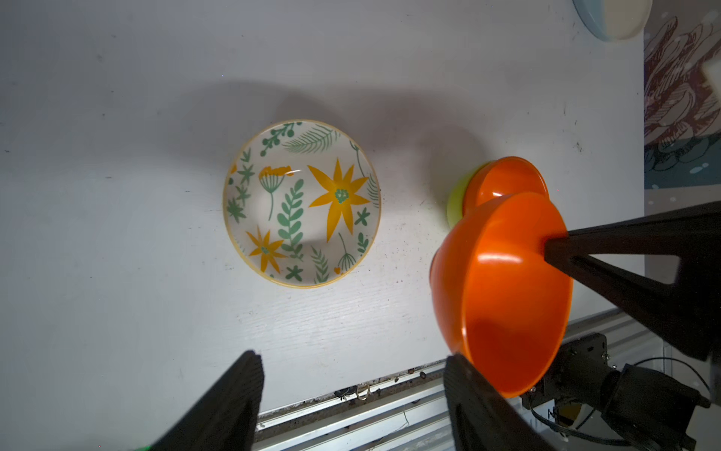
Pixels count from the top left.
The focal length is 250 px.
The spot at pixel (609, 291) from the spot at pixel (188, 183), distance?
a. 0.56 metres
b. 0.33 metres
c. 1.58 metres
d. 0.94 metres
b

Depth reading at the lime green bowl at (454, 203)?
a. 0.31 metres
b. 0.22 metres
a

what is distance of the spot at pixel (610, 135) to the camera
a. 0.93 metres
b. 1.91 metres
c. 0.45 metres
c

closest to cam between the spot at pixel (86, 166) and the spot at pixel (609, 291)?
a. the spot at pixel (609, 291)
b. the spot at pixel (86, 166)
a

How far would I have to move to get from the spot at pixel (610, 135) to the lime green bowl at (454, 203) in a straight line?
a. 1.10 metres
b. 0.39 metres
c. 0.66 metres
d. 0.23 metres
b

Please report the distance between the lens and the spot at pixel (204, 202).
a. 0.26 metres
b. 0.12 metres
a

